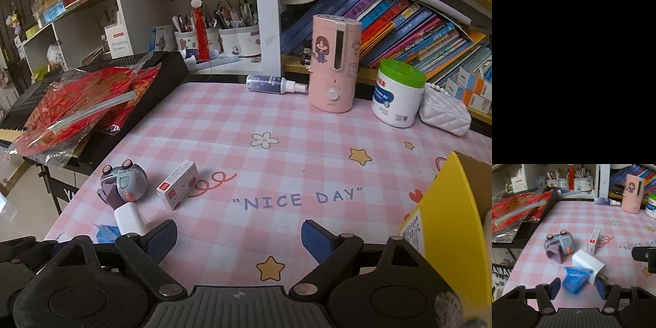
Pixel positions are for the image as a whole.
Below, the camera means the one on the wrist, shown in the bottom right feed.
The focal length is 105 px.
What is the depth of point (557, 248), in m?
0.194
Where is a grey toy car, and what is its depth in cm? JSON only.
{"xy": [559, 245], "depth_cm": 20.4}
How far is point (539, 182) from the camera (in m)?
0.489
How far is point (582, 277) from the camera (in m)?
0.150
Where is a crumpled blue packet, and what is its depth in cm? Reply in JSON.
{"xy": [576, 279], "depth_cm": 15.2}
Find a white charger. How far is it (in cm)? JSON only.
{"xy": [587, 264], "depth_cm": 15.7}
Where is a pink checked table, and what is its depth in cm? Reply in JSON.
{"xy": [583, 219], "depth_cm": 32.8}
